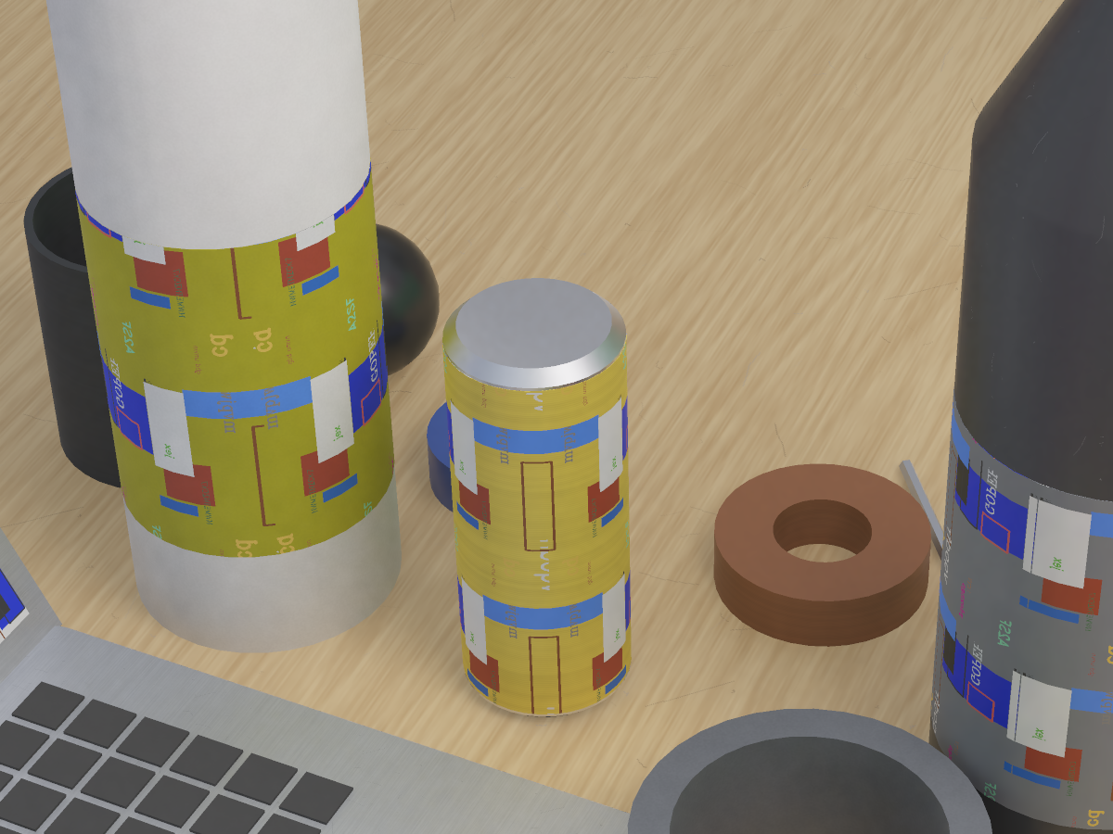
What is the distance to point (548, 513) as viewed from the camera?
81.9 cm

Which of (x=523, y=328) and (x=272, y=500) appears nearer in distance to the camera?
(x=523, y=328)

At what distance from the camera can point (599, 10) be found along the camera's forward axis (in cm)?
122.8

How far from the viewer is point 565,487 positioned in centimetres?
81.4

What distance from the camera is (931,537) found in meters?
0.933

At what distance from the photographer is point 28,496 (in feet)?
3.175

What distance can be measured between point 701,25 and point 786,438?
293mm

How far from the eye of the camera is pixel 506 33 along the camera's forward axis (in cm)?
121.4

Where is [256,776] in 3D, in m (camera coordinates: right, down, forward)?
(-0.089, 0.107, 0.837)

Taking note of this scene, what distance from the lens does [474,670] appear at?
2.860ft

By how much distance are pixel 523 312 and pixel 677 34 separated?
0.422 m

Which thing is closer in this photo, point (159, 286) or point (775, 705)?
point (159, 286)

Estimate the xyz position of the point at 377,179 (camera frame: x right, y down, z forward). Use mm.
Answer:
(-72, -95, 1123)

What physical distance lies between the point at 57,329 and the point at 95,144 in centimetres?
15.5

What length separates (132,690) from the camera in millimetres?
870

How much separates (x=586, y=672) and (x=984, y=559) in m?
0.163

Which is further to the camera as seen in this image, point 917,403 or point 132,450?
point 917,403
